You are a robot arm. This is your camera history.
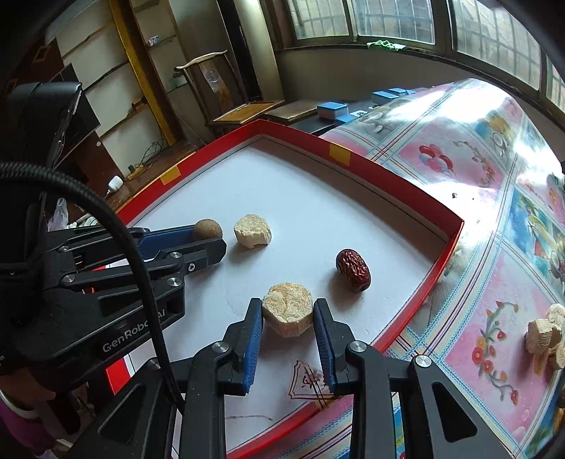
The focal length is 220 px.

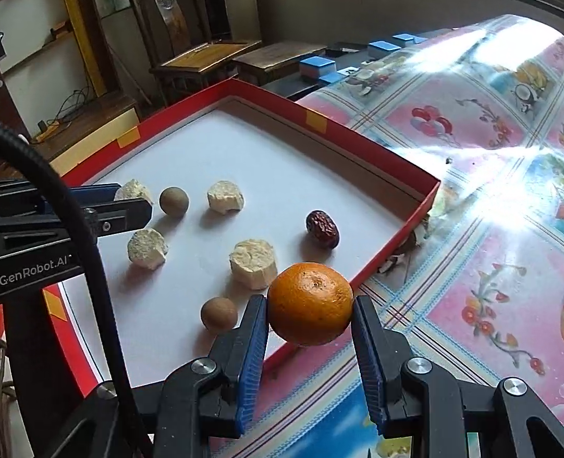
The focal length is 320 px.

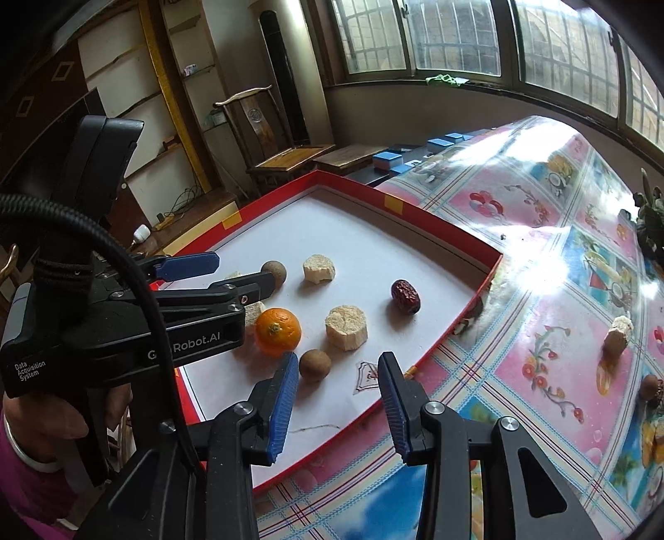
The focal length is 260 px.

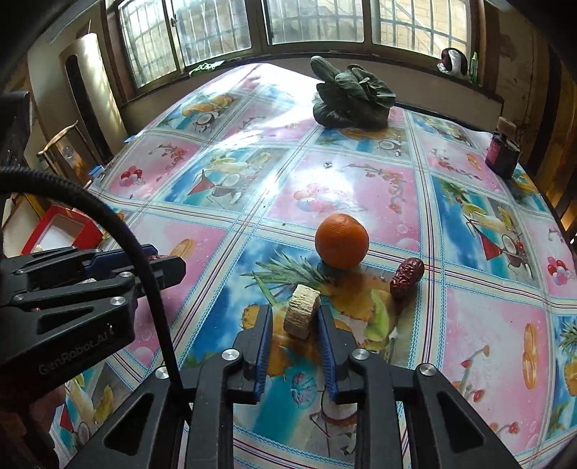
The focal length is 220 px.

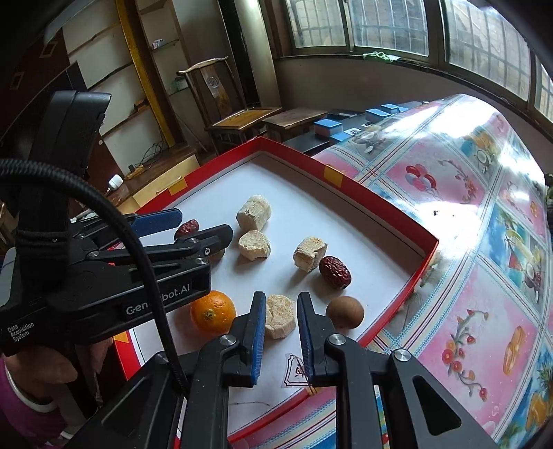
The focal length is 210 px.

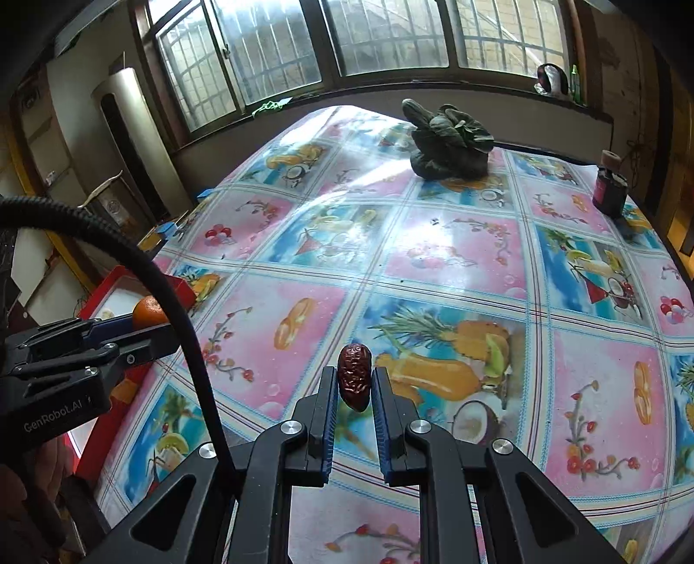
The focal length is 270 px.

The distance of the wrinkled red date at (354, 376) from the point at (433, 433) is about 53 mm.
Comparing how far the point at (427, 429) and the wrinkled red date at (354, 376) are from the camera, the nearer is the point at (427, 429).
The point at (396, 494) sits 123 mm from the camera.
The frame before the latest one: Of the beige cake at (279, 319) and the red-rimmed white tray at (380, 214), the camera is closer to the beige cake.
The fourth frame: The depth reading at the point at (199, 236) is 181 mm.
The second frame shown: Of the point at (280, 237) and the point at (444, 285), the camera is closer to the point at (444, 285).
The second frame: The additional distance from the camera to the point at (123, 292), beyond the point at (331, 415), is 58 mm.
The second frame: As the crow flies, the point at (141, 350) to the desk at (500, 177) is 325 mm.
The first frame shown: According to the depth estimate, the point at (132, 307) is 66 mm from the camera.
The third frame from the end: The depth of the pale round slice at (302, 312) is 109 mm.
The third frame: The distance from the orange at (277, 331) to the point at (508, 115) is 1386 mm.
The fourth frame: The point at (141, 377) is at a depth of 109 mm.
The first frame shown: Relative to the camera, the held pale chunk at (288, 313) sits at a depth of 113 mm.
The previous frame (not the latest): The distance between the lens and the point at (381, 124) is 269 mm.
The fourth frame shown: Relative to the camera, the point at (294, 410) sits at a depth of 99 mm.
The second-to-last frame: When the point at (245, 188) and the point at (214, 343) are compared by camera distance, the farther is the point at (245, 188).
